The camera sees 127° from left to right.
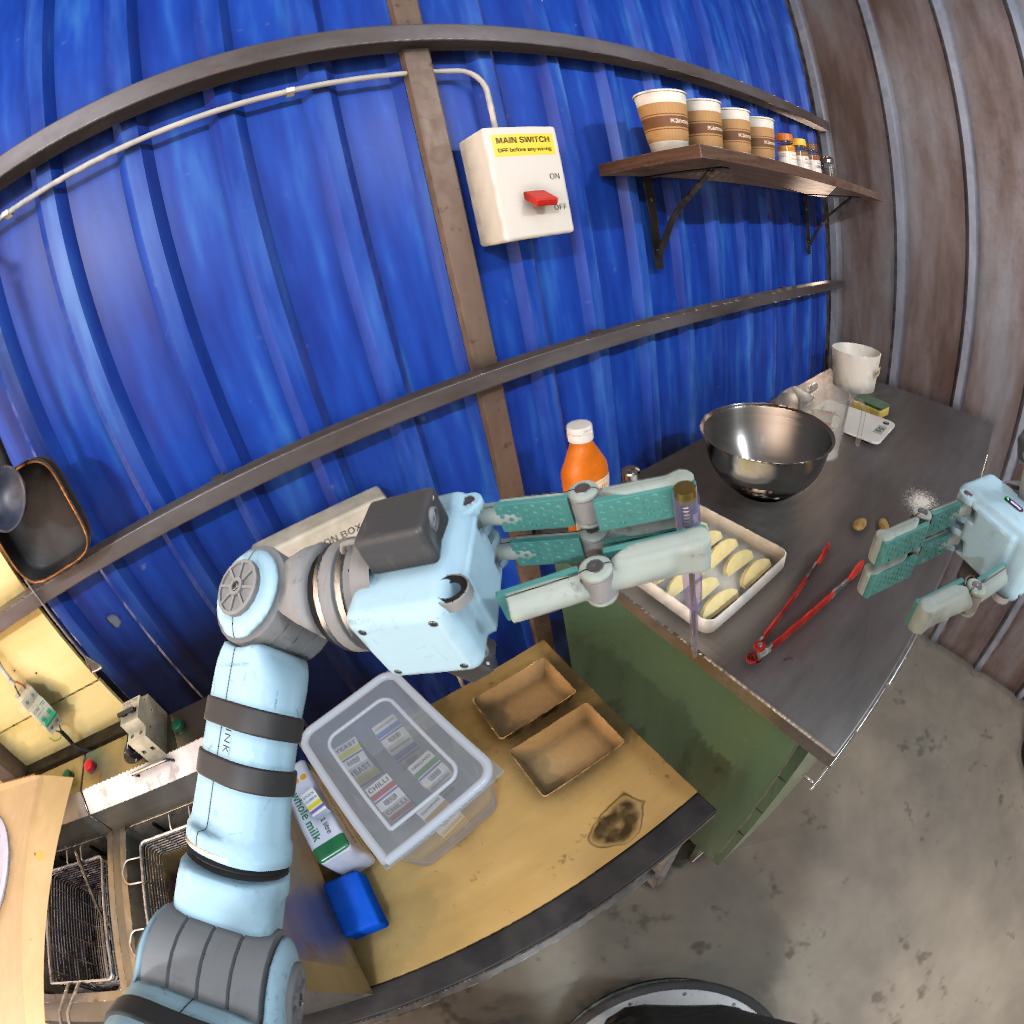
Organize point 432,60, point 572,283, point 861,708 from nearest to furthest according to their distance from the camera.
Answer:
1. point 861,708
2. point 432,60
3. point 572,283

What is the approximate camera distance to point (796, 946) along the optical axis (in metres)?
0.635

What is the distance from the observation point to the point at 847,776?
987 millimetres

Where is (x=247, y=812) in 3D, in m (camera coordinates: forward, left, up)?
(0.178, 0.138, -0.157)

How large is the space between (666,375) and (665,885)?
1298 mm

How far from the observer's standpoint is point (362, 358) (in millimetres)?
603

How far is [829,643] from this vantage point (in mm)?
495

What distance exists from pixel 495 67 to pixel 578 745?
108.8 cm

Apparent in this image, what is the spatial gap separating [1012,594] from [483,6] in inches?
38.15

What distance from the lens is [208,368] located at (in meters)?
0.488

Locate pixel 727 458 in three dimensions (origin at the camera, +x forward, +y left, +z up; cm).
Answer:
(71.6, -36.2, 9.0)

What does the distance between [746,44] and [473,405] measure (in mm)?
1247

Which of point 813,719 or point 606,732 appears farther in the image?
point 606,732

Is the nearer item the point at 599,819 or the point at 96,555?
the point at 96,555

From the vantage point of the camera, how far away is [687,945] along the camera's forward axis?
74.3 centimetres

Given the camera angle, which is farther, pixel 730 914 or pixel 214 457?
pixel 730 914

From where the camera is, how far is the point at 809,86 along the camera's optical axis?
2.556 ft

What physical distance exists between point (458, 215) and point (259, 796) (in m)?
0.670

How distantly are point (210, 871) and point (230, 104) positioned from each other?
731mm

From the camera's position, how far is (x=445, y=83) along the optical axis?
46.7cm

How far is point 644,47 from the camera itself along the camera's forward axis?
54.4cm

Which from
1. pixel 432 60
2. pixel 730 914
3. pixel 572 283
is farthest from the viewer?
pixel 730 914

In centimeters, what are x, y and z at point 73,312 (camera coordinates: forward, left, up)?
(34.7, 54.2, 24.7)
